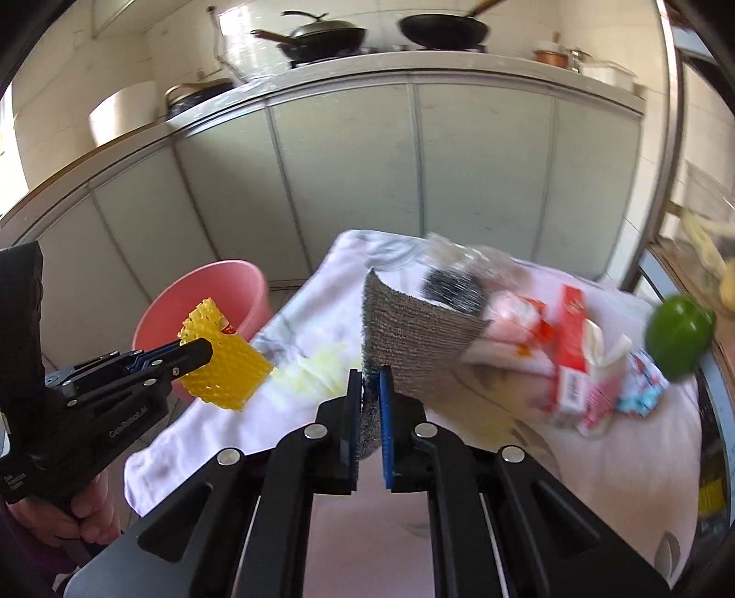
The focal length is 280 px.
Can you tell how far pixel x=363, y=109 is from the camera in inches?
Around 24 in.
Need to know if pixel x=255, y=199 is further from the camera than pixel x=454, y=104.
Yes
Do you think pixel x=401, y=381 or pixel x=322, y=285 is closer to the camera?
Pixel x=401, y=381 is nearer.
